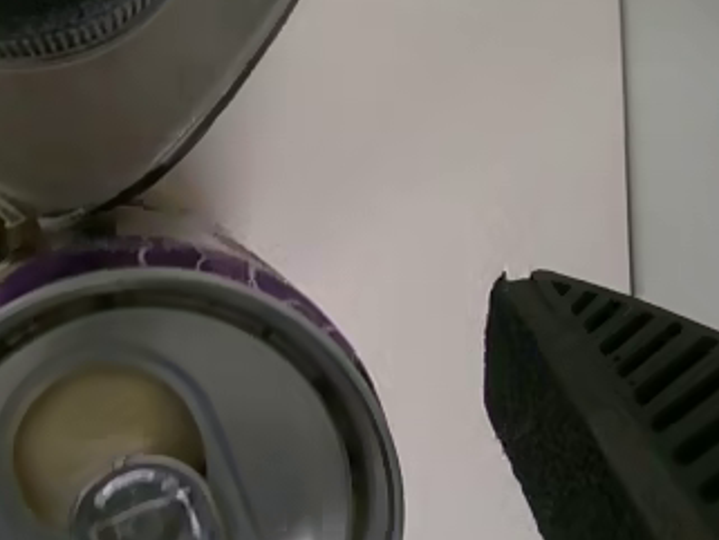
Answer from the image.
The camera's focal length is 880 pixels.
The Euclidean distance from the surface at column 565, row 213 to the surface at column 453, row 193 measures 35 mm.
The surface at column 585, row 352 sits 98 mm from the camera.
The depth gap between the surface at column 189, row 54 and the farther surface at column 565, row 213 is 161 mm.
The surface at column 460, row 149 is at a depth of 252 mm.
Measured from the camera, the surface at column 97, row 240 is 90 mm away.
The scene depth at the surface at column 433, row 108 is 248 mm.
